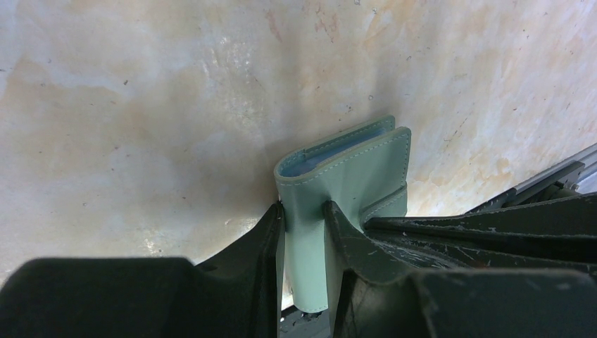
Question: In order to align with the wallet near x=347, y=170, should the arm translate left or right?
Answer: right

